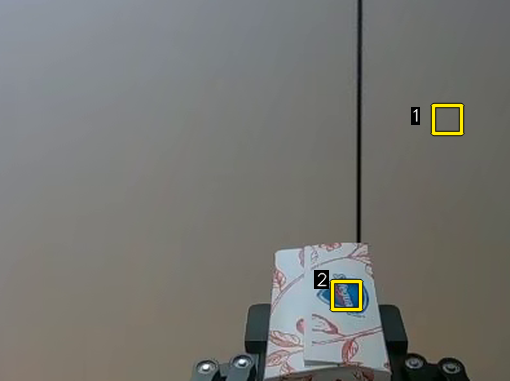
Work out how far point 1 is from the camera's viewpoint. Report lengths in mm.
399 mm
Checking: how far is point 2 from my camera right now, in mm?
156 mm
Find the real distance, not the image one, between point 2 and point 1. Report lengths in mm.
288 mm
